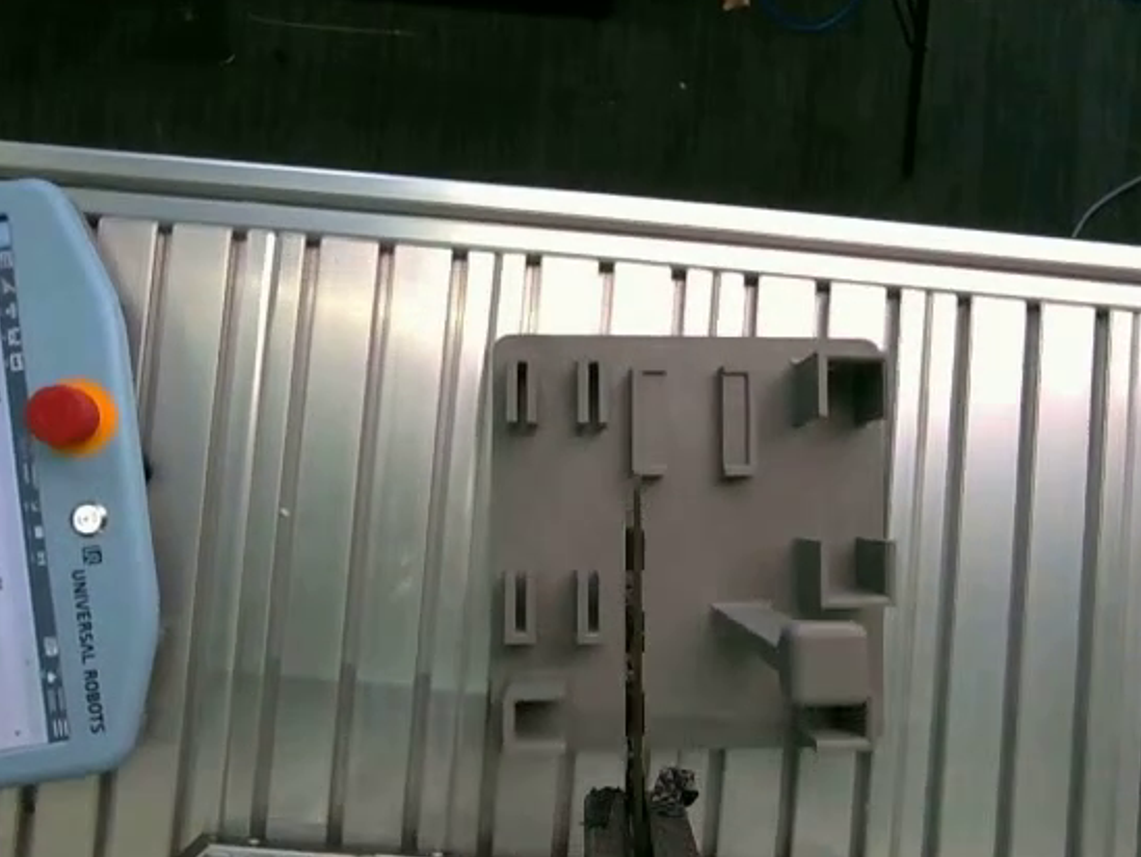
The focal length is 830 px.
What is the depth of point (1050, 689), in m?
0.44
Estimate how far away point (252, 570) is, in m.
0.43
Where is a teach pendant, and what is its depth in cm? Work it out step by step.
Position in the image: (3, 494)
Endpoints: (39, 182), (39, 781)
Apparent size = 781 - 182 = 599 px
Physical size ~ 29.1 cm
Depth = focal length * physical size / apparent size = 830 * 29.1 / 599 = 40.3 cm
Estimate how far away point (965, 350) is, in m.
0.45
